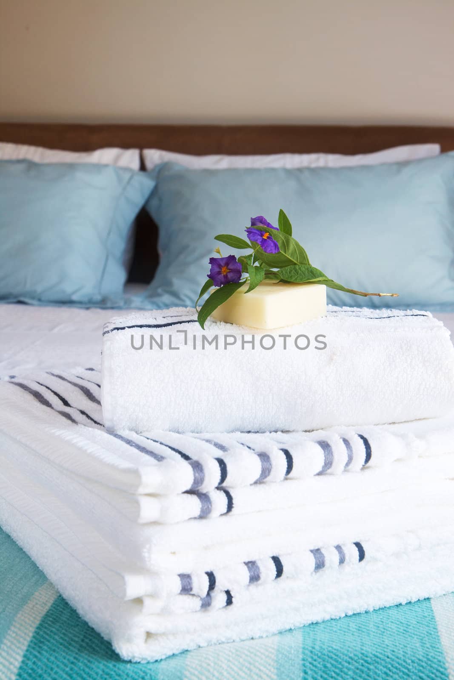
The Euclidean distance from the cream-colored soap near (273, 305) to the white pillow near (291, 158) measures 1.26 metres.
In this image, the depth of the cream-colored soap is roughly 0.88 metres.
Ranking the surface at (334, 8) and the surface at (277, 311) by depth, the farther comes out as the surface at (334, 8).
